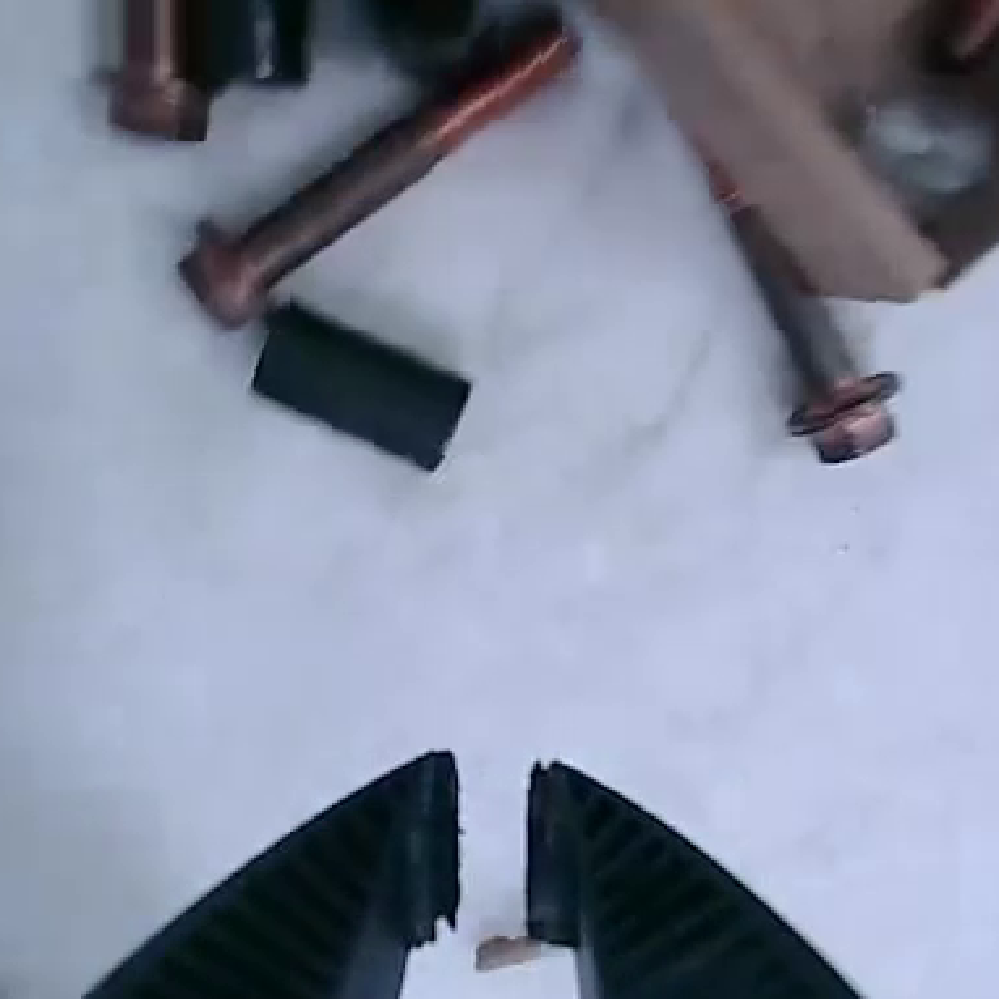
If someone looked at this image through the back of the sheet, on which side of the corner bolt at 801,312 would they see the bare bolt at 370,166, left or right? right
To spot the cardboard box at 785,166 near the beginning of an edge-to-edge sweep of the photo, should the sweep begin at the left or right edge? right
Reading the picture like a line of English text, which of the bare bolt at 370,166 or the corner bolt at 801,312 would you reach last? the corner bolt
